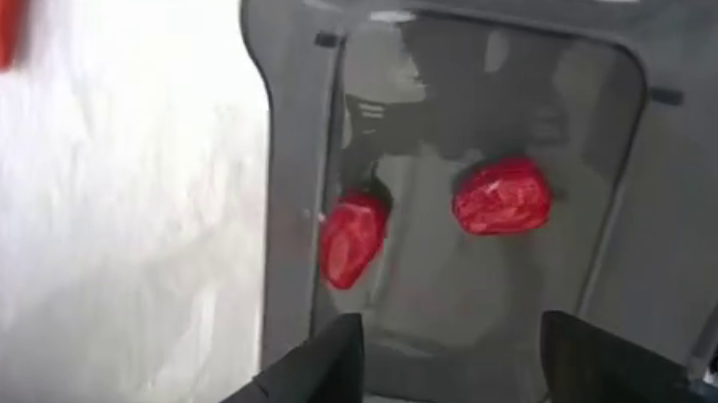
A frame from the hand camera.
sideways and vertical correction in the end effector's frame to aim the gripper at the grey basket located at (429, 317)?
0.2 centimetres to the right, 5.5 centimetres down
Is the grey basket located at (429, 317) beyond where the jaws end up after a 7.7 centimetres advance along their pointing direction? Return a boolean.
True
